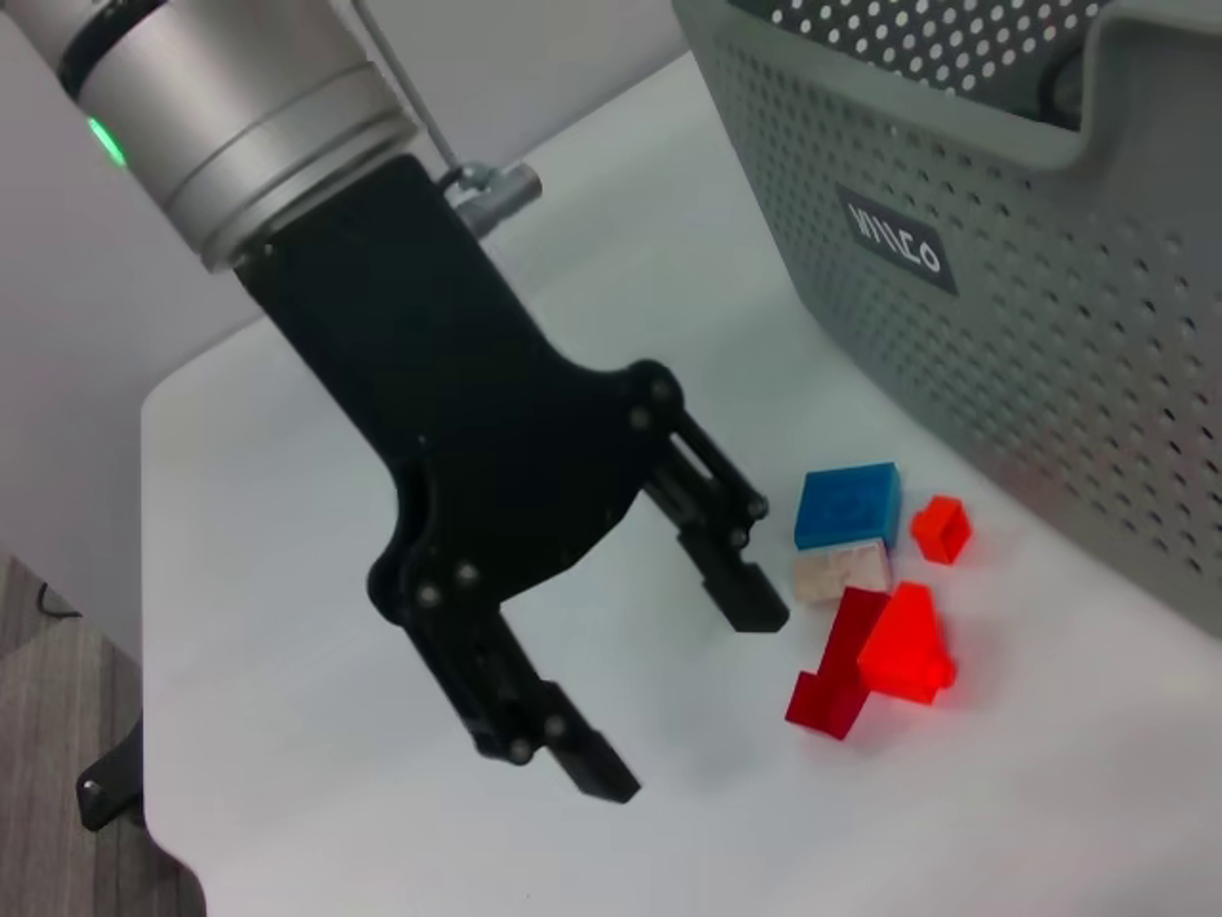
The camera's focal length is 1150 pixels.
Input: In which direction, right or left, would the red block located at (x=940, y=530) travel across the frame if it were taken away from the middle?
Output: right
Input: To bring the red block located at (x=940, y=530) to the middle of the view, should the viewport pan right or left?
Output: right
